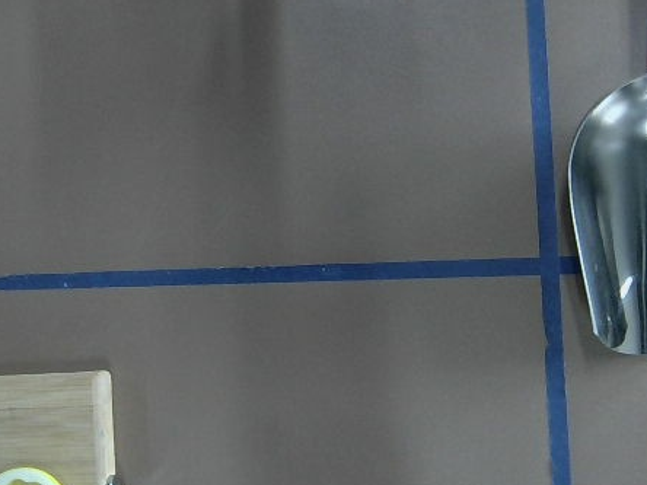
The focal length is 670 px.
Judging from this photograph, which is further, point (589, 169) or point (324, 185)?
point (324, 185)

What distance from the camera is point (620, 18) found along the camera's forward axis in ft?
1.263

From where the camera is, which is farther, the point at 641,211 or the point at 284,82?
the point at 284,82

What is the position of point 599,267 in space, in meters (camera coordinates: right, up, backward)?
(0.144, -0.013, -0.359)

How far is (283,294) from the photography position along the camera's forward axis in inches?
15.75

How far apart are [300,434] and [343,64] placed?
0.220 meters

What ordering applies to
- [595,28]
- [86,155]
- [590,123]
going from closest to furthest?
[590,123]
[595,28]
[86,155]

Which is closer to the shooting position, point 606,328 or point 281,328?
point 606,328

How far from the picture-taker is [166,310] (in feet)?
1.338

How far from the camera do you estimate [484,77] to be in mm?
392

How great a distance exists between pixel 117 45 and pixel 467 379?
0.967 feet

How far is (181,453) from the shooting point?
1.320 feet

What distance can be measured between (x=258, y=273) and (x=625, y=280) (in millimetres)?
201

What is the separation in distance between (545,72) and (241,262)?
8.21 inches

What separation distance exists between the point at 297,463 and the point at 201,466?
0.190ft

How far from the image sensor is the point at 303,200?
0.401 m

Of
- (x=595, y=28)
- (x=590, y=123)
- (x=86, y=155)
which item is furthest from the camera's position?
(x=86, y=155)

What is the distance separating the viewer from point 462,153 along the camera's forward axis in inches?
15.42

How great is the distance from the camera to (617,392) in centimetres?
37.6

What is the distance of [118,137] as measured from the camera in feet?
1.369

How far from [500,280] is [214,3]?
241 millimetres

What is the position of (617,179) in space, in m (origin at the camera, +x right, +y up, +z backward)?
(0.150, 0.032, -0.350)

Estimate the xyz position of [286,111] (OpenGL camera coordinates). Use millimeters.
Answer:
(-23, 79, -405)
